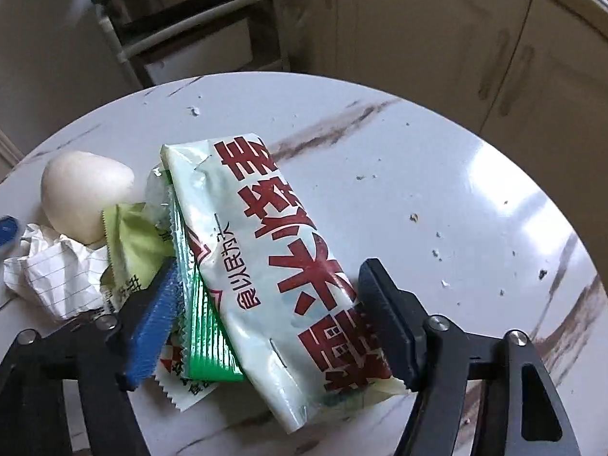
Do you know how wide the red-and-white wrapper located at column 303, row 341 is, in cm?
about 4.5cm

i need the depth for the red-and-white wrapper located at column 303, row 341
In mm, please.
about 88mm

